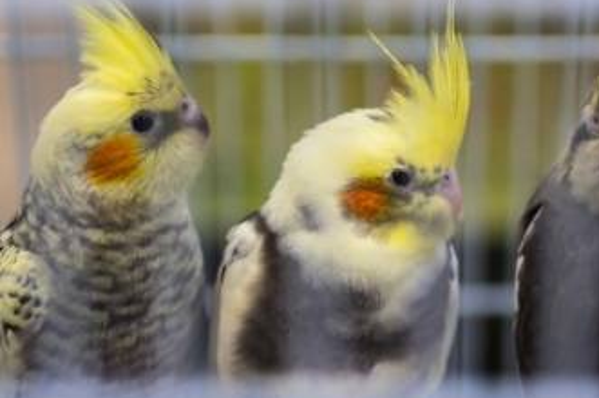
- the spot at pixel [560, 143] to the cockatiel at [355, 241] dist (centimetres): 6.8
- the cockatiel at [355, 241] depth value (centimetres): 51.3
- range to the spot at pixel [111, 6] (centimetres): 51.1
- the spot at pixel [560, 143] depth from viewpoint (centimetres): 54.0
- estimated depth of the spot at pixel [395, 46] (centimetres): 52.4
